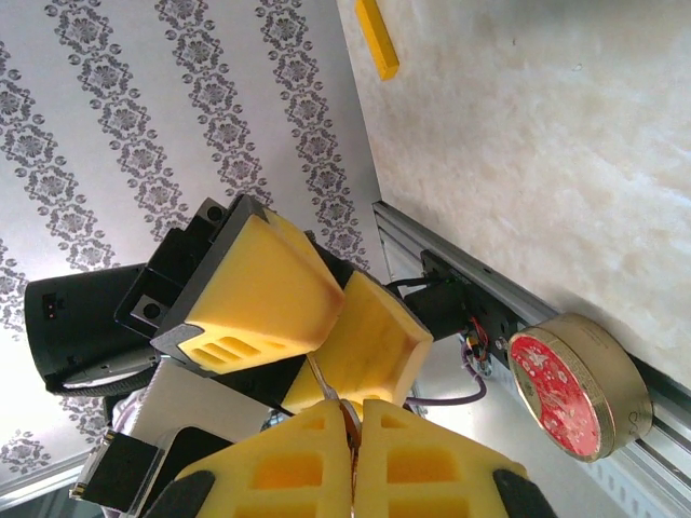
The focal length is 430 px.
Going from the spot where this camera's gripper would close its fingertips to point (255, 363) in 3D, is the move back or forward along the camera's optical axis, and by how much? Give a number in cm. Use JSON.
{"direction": "forward", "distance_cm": 3.4}

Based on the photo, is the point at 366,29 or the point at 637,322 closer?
the point at 637,322

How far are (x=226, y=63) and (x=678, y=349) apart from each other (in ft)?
2.102

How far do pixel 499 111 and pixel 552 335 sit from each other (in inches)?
6.59

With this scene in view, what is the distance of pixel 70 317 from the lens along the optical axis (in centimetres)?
20.2

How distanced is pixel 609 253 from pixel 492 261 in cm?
14.9

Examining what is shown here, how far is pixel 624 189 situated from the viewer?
231mm

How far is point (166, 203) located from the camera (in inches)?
26.65

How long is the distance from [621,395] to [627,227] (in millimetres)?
106

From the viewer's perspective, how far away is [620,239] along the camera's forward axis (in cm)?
24.6

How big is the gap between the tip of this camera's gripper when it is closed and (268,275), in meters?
0.040

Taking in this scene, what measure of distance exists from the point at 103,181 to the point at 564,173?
63.4 cm

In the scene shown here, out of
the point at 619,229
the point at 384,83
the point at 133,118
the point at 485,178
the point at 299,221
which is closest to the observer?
the point at 619,229

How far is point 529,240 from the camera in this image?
13.22 inches

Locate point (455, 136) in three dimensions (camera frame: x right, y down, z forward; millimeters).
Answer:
(102, -118, 394)

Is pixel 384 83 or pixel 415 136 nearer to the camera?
pixel 415 136

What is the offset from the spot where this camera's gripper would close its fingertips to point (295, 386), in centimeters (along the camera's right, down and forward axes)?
(-2.0, 1.3, 7.4)

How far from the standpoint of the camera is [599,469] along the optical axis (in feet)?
1.130

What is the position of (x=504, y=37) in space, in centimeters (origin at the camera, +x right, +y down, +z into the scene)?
(10.7, -15.2, 28.2)

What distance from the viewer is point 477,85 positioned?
0.331 m

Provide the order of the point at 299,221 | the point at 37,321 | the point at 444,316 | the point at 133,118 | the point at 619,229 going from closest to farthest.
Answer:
the point at 37,321 → the point at 619,229 → the point at 444,316 → the point at 133,118 → the point at 299,221

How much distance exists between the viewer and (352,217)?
2.512 feet

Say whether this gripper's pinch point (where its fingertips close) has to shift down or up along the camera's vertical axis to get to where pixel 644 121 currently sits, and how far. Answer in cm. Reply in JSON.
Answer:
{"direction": "up", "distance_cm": 10.5}

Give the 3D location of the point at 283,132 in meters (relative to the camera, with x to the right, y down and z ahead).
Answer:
(-0.101, -0.212, 0.685)

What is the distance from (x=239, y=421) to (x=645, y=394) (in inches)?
9.75

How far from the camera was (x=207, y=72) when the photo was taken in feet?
2.061

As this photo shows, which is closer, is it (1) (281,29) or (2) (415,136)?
(2) (415,136)
